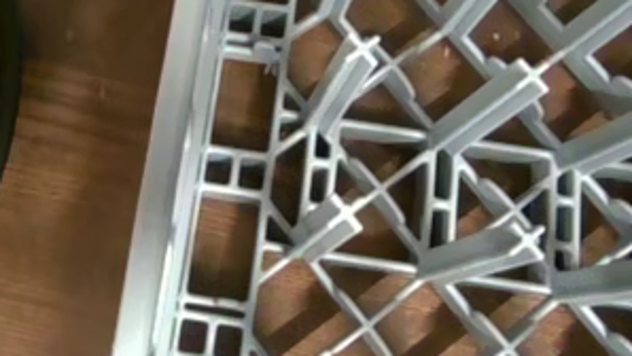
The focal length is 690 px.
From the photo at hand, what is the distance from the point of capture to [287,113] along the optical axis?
0.949ft

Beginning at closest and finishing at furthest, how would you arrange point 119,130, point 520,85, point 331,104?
point 520,85, point 331,104, point 119,130

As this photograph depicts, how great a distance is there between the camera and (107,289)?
27.7cm

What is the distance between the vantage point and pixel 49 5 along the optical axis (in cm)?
30.2

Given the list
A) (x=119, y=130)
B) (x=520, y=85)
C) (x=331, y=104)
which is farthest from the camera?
(x=119, y=130)

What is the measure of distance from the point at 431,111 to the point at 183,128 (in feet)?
0.494

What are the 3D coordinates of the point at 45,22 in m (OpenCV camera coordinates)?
(-0.124, -0.072, 0.299)

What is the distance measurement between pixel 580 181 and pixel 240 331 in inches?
5.96

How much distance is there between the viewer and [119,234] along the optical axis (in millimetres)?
283

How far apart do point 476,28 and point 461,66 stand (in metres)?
0.021

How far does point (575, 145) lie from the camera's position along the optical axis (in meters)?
0.295

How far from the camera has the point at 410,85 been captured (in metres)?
0.294

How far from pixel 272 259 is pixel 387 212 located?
0.160 ft

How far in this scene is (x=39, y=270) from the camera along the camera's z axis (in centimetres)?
27.4

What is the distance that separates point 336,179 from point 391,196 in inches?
0.94

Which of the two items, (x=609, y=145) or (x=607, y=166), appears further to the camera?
(x=607, y=166)

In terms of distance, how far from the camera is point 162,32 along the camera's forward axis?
12.07 inches

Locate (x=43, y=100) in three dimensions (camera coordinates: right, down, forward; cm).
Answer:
(-12.1, -3.4, 29.1)

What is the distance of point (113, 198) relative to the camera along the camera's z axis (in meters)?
0.286

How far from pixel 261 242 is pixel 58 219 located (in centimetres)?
8.8

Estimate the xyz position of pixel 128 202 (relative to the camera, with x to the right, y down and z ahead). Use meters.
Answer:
(-0.080, 0.011, 0.287)

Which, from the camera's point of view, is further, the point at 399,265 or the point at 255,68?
the point at 255,68
